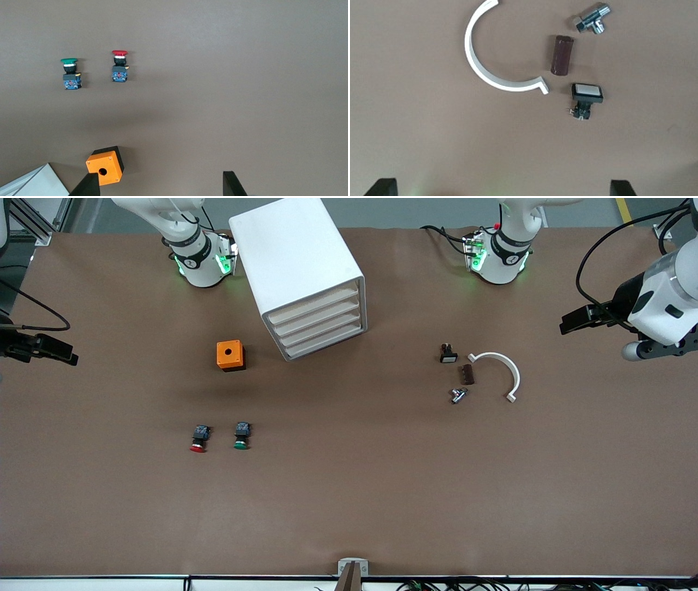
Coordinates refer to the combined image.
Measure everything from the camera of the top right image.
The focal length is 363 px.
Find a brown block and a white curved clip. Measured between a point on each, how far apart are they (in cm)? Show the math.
Brown block: at (561, 52), depth ≈ 57.9 cm
White curved clip: at (469, 47), depth ≈ 58.6 cm
Gap across the image ≈ 14.7 cm
Depth gap = 58.6 − 57.9 = 0.7 cm
Straight-line distance = √(gap across the image² + depth gap²) = √(14.7² + 0.7²) = 14.7 cm
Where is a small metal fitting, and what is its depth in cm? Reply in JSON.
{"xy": [593, 19], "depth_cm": 56.4}
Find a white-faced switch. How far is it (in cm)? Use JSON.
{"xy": [585, 94], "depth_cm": 60.1}
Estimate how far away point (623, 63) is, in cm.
61.3
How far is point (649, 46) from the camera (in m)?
0.60
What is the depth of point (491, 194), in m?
0.72
